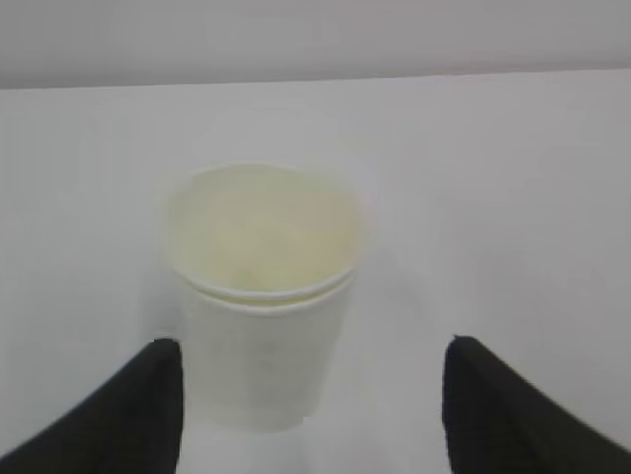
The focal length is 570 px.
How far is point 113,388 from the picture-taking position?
0.305ft

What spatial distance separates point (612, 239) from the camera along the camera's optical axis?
0.329 metres

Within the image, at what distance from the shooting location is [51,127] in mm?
372

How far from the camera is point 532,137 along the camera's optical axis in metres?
0.420

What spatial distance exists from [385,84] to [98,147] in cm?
23.5

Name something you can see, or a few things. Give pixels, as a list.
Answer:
- paper cup (263, 307)

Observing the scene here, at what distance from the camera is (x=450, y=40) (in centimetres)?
49.4

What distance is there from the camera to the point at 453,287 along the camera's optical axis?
0.285 metres

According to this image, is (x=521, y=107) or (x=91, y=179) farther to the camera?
(x=521, y=107)

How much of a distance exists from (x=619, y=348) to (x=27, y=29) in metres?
0.426

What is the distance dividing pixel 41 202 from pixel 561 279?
277 mm

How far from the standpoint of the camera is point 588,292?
0.292m

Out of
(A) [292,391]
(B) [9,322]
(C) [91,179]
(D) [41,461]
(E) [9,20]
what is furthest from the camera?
(E) [9,20]

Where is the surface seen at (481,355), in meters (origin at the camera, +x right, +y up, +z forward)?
(0.030, -0.022, 0.106)

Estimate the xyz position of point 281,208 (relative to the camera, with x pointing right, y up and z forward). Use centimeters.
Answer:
(-1.3, 1.1, 21.7)

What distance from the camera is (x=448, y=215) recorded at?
33.5cm

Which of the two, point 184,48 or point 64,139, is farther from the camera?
point 184,48

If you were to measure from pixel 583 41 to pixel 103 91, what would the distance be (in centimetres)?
41.7
